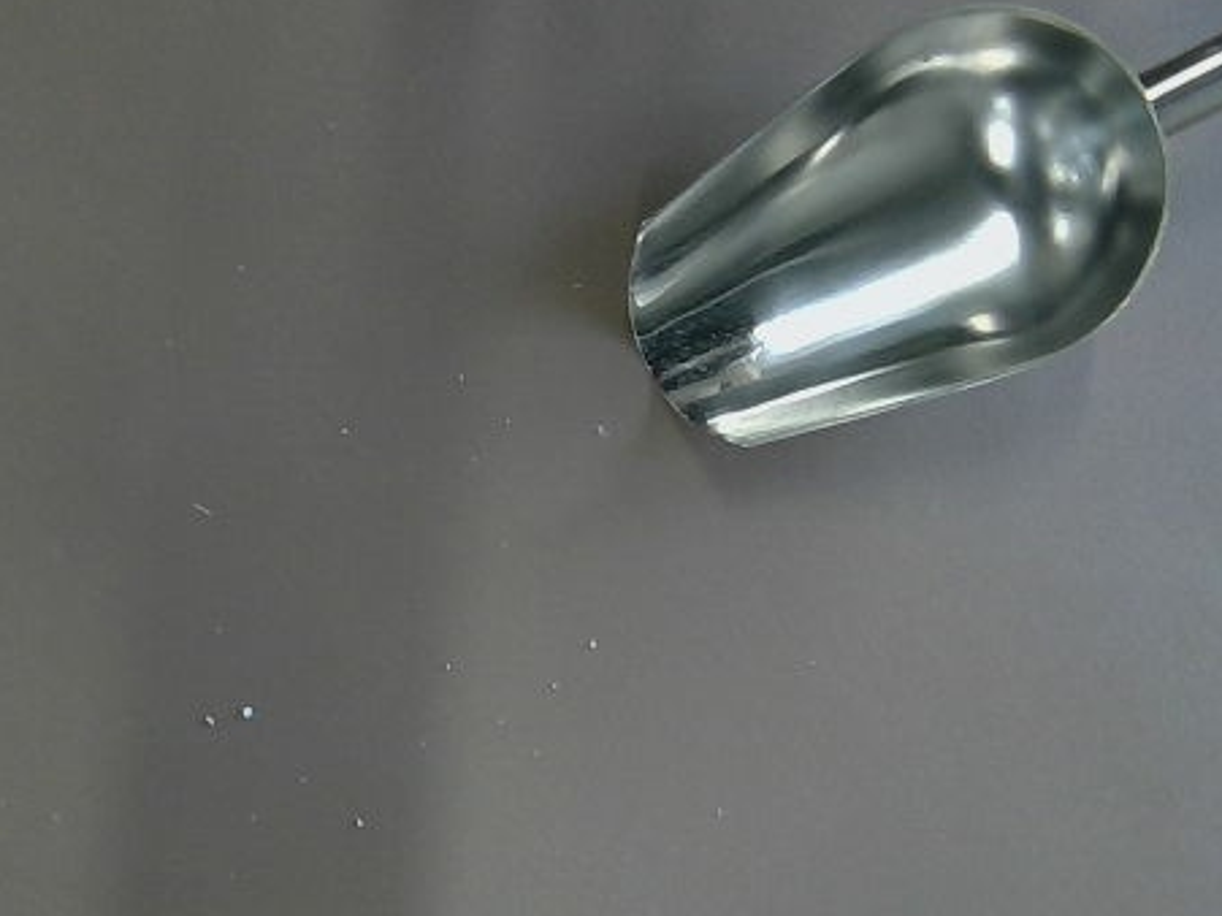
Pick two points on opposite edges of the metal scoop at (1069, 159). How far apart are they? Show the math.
Real size: about 8.2 cm
Edges: (993, 8), (1132, 284)
Size in pixels = sqrt((1132 - 993)^2 + (284 - 8)^2) = 309 px
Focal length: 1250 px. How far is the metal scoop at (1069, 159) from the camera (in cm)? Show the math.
Distance from the camera = focal length * real size / size in pixels = 1250 * 8.2 / 309 = 33.2 cm
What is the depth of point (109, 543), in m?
0.37
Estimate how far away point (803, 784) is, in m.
0.37
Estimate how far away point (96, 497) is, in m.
0.37
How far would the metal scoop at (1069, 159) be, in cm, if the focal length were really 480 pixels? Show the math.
Distance from the camera = focal length * real size / size in pixels = 480 * 8.2 / 309 = 12.7 cm
